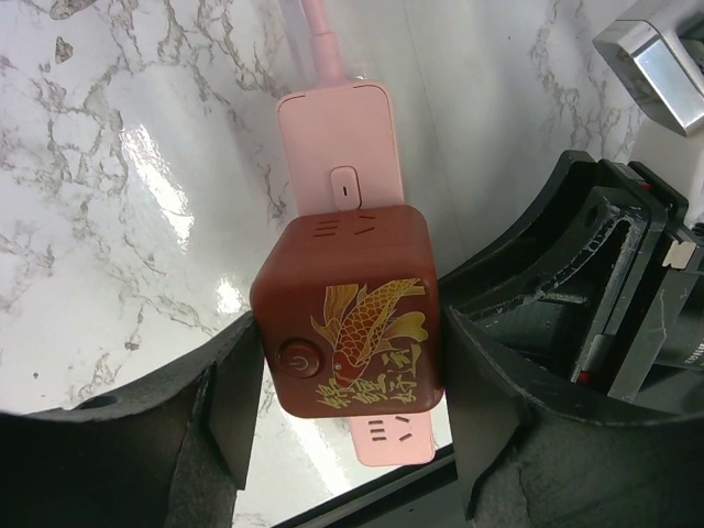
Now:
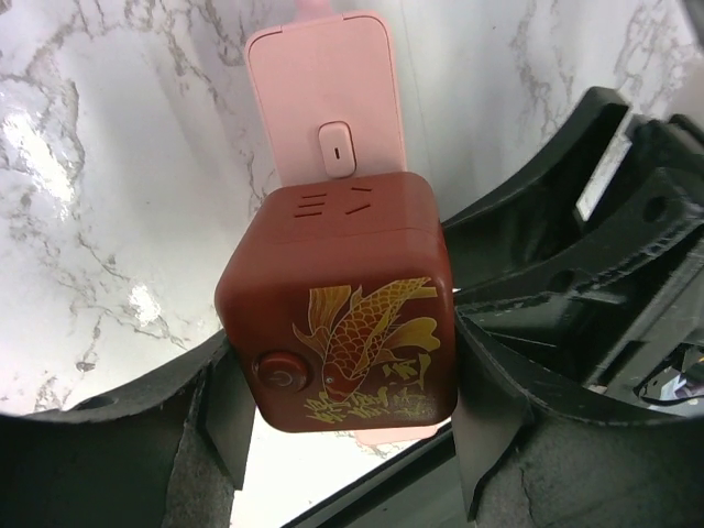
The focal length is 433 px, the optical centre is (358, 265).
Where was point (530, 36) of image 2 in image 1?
[552, 43]
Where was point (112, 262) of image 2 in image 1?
[151, 259]
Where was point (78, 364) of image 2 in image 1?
[126, 344]
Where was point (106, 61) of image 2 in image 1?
[143, 92]
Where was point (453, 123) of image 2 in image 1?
[469, 133]
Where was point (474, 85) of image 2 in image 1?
[490, 95]
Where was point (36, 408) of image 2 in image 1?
[94, 378]
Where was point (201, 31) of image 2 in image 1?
[221, 62]
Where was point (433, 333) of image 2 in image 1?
moved
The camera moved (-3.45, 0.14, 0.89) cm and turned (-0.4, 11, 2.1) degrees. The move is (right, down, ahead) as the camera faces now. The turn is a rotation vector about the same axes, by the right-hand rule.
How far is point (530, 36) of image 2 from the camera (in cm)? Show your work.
Match in image 1: (552, 43)
Lens distortion: small
Corrected for the turn = (552, 43) rotated by (0.4, -11, -2.1) degrees = (452, 48)
Parallax in x = 452 - 530 = -78 px
Pixels from centre = 452 - 358 = 94 px
Depth = (focal length * move right - pixels from centre * move ahead) / parallax = (433 * (-3.45) - 94 * 0.89) / (-78) = (-1493.85 - 83.66) / (-78) = -1577.51 / (-78) = 20.2 cm
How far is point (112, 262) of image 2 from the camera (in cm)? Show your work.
Match in image 1: (151, 259)
Lens distortion: small
Corrected for the turn = (151, 259) rotated by (0.4, -11, -2.1) degrees = (37, 265)
Parallax in x = 37 - 112 = -75 px
Pixels from centre = 37 - 358 = -321 px
Depth = (focal length * move right - pixels from centre * move ahead) / parallax = (433 * (-3.45) - (-321) * 0.89) / (-75) = (-1493.85 - (-285.69)) / (-75) = -1208.16 / (-75) = 16.1 cm
